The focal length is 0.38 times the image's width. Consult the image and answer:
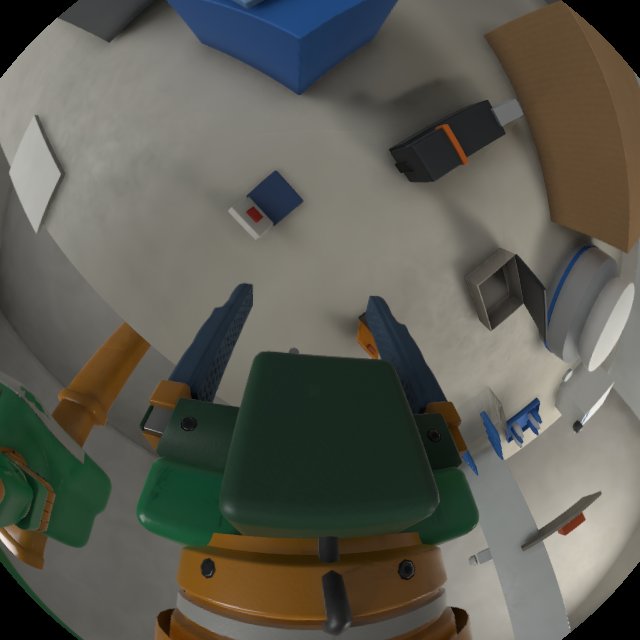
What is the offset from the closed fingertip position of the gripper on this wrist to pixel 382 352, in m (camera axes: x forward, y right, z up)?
(-0.039, 0.041, -0.032)

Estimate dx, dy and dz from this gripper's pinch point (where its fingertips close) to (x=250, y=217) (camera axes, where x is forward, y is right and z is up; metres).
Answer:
(0.070, -0.069, 0.097)

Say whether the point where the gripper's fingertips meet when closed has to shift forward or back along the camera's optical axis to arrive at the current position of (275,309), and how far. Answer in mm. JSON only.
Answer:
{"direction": "forward", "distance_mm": 168}

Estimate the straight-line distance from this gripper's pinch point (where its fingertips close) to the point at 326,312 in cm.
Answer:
17.8

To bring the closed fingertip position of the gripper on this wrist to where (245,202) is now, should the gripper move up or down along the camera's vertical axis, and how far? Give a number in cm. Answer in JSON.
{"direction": "up", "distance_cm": 11.8}

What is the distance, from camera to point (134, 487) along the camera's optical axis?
1489 millimetres

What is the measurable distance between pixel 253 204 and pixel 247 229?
0.136 ft

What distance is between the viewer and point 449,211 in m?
0.279

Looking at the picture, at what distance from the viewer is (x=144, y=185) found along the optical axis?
8.84 inches

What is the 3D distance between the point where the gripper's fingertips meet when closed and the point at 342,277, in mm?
162

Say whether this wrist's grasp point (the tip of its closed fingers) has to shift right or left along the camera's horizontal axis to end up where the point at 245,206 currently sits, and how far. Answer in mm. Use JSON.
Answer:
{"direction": "left", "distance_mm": 76}

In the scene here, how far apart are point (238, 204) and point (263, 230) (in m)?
0.041

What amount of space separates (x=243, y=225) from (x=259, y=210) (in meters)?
0.038

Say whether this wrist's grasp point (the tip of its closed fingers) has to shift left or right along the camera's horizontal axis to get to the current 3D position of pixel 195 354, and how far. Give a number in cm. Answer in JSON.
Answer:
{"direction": "left", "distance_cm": 4.5}

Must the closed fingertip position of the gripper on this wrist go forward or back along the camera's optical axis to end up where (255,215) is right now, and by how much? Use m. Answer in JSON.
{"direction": "forward", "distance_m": 0.073}

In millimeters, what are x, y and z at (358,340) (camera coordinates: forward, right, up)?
(319, 51, -27)

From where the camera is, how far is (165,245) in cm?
27.1

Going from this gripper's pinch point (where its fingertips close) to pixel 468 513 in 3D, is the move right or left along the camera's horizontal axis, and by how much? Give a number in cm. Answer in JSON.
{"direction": "right", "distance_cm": 4.1}

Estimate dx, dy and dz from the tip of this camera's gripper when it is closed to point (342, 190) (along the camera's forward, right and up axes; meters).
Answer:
(0.094, 0.034, 0.142)

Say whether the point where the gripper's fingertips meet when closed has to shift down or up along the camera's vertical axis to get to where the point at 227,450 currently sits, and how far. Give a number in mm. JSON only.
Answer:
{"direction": "down", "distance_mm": 45}
